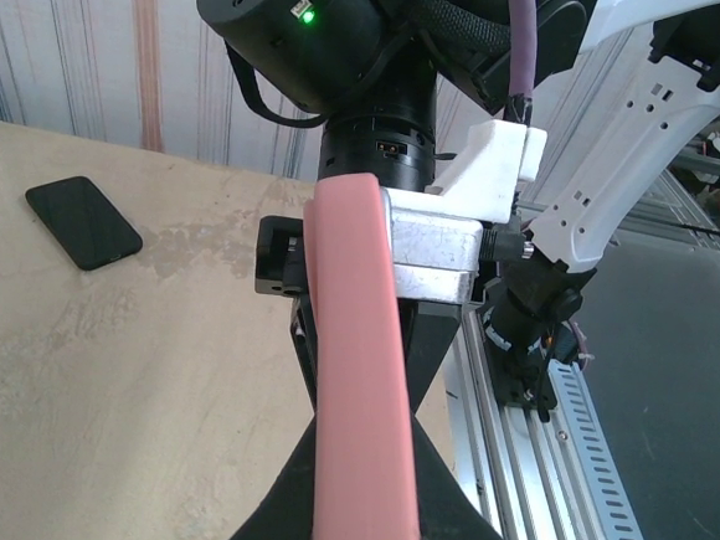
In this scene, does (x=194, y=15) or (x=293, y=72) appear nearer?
(x=293, y=72)

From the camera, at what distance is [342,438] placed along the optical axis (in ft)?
0.204

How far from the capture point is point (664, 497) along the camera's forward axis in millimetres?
489

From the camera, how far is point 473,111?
28.72 inches

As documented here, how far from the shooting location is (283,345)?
511 millimetres

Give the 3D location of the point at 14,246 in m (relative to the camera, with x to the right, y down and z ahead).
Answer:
(-0.375, -0.026, 0.516)

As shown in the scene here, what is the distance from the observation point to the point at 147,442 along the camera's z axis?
40.7 cm

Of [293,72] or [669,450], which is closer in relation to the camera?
[293,72]

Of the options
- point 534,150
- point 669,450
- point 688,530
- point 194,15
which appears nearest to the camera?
point 534,150

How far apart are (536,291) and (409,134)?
34.0 cm

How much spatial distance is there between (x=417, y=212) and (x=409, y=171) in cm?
8.8

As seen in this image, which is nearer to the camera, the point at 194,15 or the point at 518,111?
the point at 518,111

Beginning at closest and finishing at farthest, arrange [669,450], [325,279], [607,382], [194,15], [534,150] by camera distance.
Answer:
[325,279], [534,150], [669,450], [607,382], [194,15]

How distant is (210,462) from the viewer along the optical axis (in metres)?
0.407

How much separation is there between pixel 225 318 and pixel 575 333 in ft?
1.393

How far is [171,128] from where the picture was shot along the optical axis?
74.4 centimetres

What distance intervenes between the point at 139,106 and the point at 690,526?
85.6 cm

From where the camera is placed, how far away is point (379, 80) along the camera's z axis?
0.211m

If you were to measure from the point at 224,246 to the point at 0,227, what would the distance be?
0.243 metres

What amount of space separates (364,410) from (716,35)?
0.420 meters

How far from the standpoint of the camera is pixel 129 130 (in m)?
0.744

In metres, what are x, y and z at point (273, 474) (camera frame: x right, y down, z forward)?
(-0.073, 0.174, 0.413)

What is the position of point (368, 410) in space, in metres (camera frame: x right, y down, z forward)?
(0.001, 0.018, 0.064)
